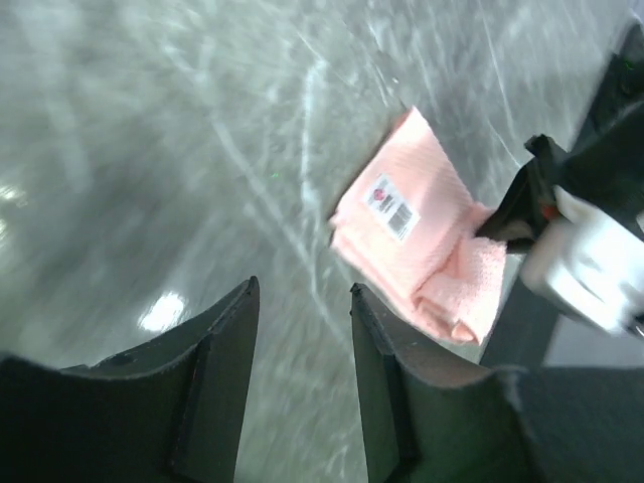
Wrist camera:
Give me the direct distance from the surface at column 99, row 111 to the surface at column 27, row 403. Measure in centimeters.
Approx. 19.0 cm.
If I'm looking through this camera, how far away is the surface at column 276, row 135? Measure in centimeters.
Approx. 24.8 cm.
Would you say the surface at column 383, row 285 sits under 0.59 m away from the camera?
Yes.
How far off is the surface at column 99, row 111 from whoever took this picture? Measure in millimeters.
Approx. 191 mm.
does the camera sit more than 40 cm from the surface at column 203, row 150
No.
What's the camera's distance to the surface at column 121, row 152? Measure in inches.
Approx. 7.8 in.
